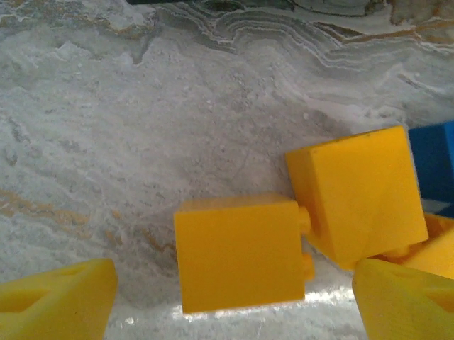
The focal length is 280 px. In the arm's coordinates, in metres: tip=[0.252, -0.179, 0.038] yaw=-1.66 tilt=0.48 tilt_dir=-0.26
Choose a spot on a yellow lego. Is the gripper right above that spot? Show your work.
Yellow lego: pixel (242, 258)
Where the gripper would land: (234, 275)
Gap right in the image ≈ 0.001 m
Gap up in the image ≈ 0.008 m
Image right, in the arm's axes = (cos(yaw), sin(yaw)) = (cos(-1.66), sin(-1.66)) = (-0.089, -0.996)
Image up, in the arm's axes = (-sin(yaw), cos(yaw)) = (0.996, -0.089)
Move = gap right · image right + gap up · image up = 0.001 · (-0.089, -0.996) + 0.008 · (0.996, -0.089) = (0.008, -0.002) m
New position = tip + move = (0.252, -0.179) + (0.008, -0.002) = (0.260, -0.181) m
Length of the move = √(0.008² + (-0.002)²) = 0.008 m
Lined up (within 0.02 m)? 0.008 < 0.02, so yes
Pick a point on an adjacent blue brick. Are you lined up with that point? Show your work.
Adjacent blue brick: pixel (433, 141)
Where the gripper would land: (234, 275)
Gap right in the image ≈ 0.079 m
Gap up in the image ≈ 0.046 m
Image right, in the arm's axes = (cos(yaw), sin(yaw)) = (cos(-1.66), sin(-1.66)) = (-0.089, -0.996)
Image up, in the arm's axes = (-sin(yaw), cos(yaw)) = (0.996, -0.089)
Move = gap right · image right + gap up · image up = 0.079 · (-0.089, -0.996) + 0.046 · (0.996, -0.089) = (0.039, -0.083) m
New position = tip + move = (0.252, -0.179) + (0.039, -0.083) = (0.291, -0.262) m
Length of the move = √(0.039² + (-0.083)²) = 0.092 m
Lined up (within 0.02 m)? 0.092 ≥ 0.02, so no
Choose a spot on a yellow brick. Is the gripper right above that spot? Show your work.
Yellow brick: pixel (355, 184)
Where the gripper would land: (234, 275)
Gap right in the image ≈ 0.037 m
Gap up in the image ≈ 0.030 m
Image right, in the arm's axes = (cos(yaw), sin(yaw)) = (cos(-1.66), sin(-1.66)) = (-0.089, -0.996)
Image up, in the arm's axes = (-sin(yaw), cos(yaw)) = (0.996, -0.089)
Move = gap right · image right + gap up · image up = 0.037 · (-0.089, -0.996) + 0.030 · (0.996, -0.089) = (0.027, -0.040) m
New position = tip + move = (0.252, -0.179) + (0.027, -0.040) = (0.279, -0.219) m
Length of the move = √(0.027² + (-0.040)²) = 0.048 m
Lined up (within 0.02 m)? 0.048 ≥ 0.02, so no
